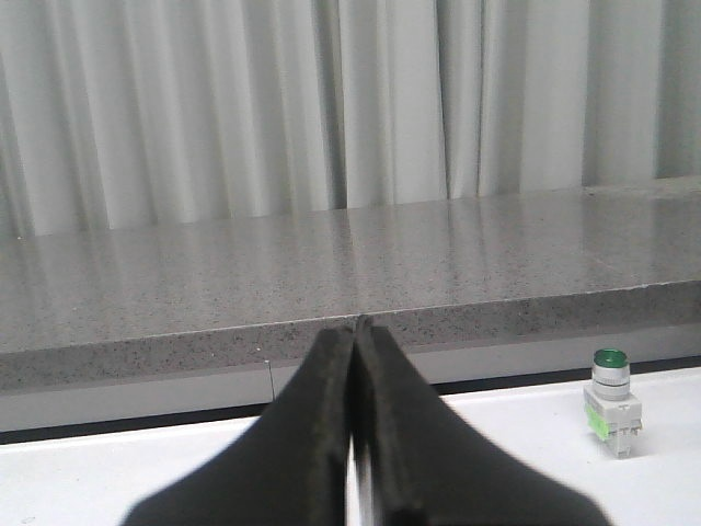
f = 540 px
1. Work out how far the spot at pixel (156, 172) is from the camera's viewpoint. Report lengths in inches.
around 43.6 inches
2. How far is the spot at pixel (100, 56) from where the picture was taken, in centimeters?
around 103.1 centimeters
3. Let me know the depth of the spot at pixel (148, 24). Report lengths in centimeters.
around 101.4 centimeters
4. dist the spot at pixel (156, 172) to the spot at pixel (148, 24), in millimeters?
around 282 millimeters
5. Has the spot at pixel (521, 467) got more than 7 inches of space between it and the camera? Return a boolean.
false
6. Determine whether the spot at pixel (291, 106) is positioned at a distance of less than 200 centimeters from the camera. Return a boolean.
true
